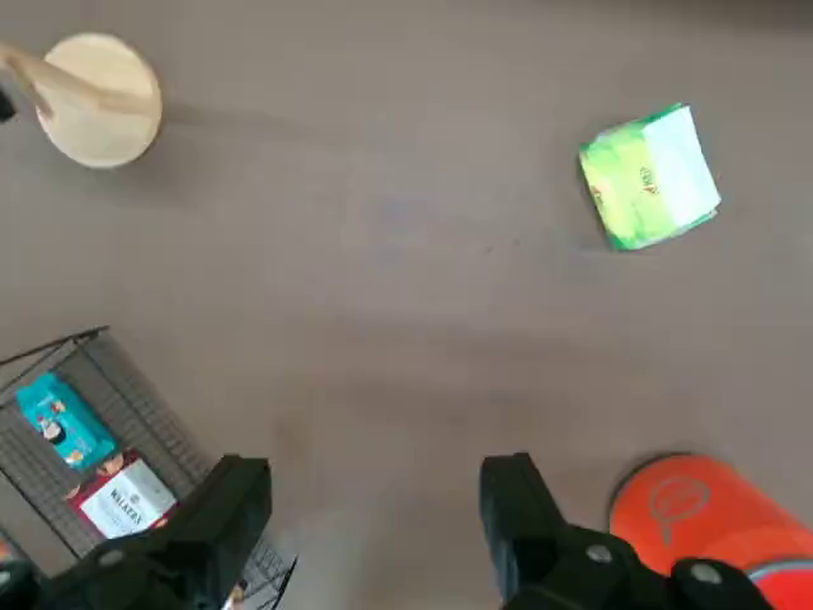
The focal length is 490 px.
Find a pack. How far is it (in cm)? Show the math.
Location: (648, 179)
Opposite edges: (629, 123), (671, 237)
Span in the image = √((671 - 629)² + (237 - 123)²) = 121 px
Actual span ≈ 12.9 cm
Distance from the camera = focal length · actual span / span in the image = 490 · 12.9 / 121 = 52.2 cm
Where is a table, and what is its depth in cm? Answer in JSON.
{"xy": [380, 280], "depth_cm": 60.2}
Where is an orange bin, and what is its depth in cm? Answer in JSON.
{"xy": [710, 520], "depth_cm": 48.1}
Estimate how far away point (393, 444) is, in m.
0.628
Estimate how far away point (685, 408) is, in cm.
60.6
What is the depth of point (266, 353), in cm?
62.1
